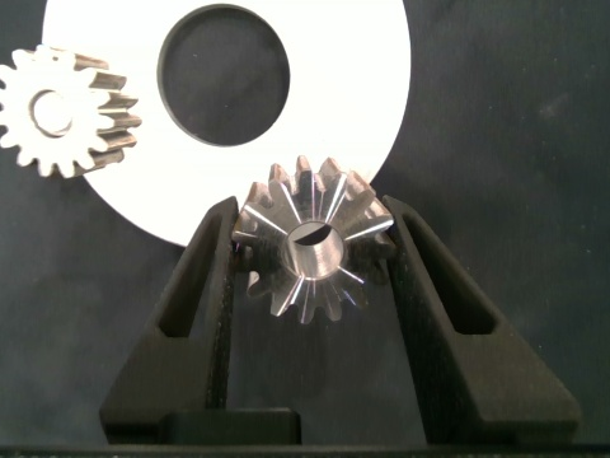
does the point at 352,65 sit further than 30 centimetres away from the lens No.
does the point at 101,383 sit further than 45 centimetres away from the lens No.
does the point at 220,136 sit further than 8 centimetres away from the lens Yes.
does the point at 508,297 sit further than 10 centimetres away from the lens Yes.
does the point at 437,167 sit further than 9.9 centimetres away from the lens Yes.
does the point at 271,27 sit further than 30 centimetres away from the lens No.
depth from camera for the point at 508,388 6.9 centimetres.
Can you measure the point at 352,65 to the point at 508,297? 11.9 centimetres.
